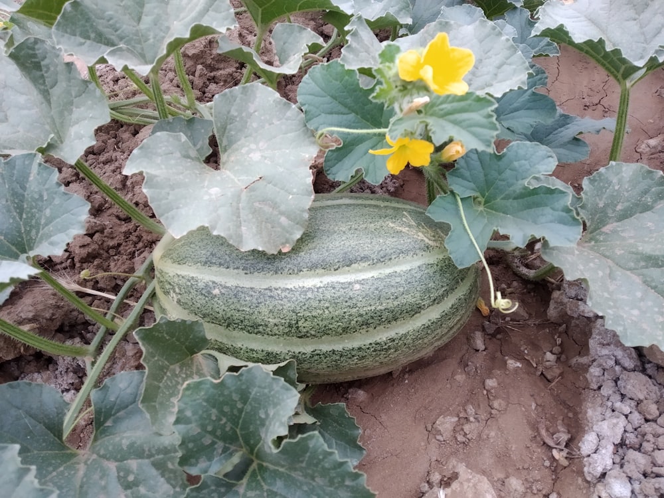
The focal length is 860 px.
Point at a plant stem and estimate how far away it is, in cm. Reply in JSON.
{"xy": [102, 364], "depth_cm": 65.6}
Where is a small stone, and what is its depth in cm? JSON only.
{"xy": [637, 386], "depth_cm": 64.7}
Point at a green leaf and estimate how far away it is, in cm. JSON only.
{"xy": [242, 176], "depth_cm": 60.5}
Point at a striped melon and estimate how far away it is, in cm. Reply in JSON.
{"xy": [324, 289], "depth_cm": 61.9}
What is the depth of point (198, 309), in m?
0.630
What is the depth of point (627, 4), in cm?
67.8
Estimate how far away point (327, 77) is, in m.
0.622
